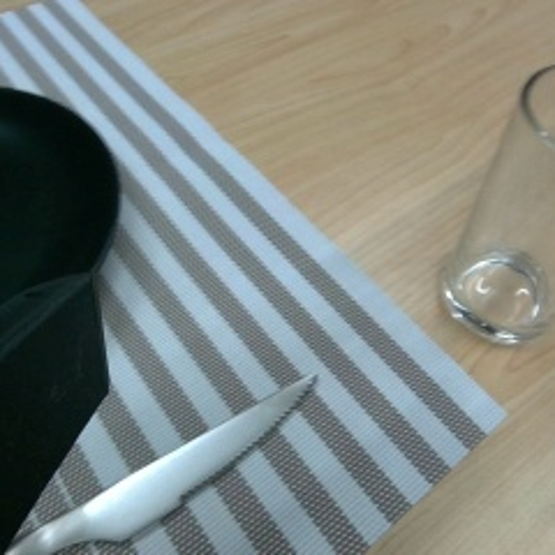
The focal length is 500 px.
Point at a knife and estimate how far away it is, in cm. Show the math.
Location: (149, 493)
Edge pixels: (157, 459), (182, 501)
Apparent span = sqrt((182 - 157)**2 + (501 - 459)**2) = 49 px
True span ~ 1.8 cm
Distance from the camera = focal length * true span / apparent span = 500 * 1.8 / 49 = 18.4 cm
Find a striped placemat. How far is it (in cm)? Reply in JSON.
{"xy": [243, 308], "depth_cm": 24.3}
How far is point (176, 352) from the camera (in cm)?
22.7
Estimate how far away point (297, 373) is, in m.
0.224
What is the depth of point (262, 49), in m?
0.376
